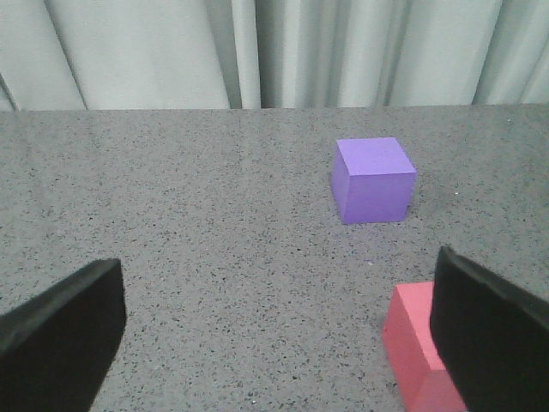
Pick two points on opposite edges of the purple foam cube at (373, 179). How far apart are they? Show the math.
Actual span ≈ 8.2 cm
Edge pixels: (372, 139), (376, 222)
Span in pixels = √((376 - 372)² + (222 - 139)²) = 83 px
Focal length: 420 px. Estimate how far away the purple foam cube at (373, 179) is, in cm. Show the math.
Depth = focal length · actual span / span in pixels = 420 · 8.2 / 83 = 41.5 cm
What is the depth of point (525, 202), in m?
0.440
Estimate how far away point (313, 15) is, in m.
0.550
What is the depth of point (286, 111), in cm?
59.1
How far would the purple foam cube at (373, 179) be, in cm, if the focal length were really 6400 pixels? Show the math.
Depth = focal length · actual span / span in pixels = 6400 · 8.2 / 83 = 632.3 cm
